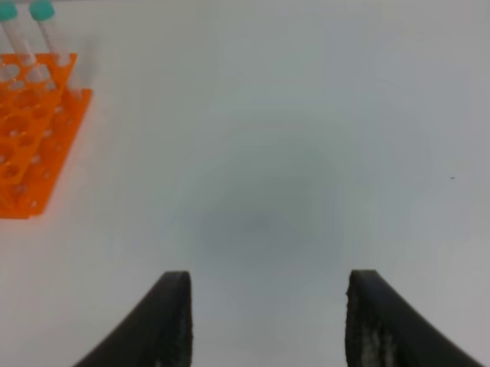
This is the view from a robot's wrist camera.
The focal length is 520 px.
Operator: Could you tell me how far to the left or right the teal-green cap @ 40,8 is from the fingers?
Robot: My estimate is 0.177 metres left.
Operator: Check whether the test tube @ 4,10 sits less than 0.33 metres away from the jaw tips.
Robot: No
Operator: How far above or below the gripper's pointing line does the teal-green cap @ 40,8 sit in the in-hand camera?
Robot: You need 0.028 metres up.
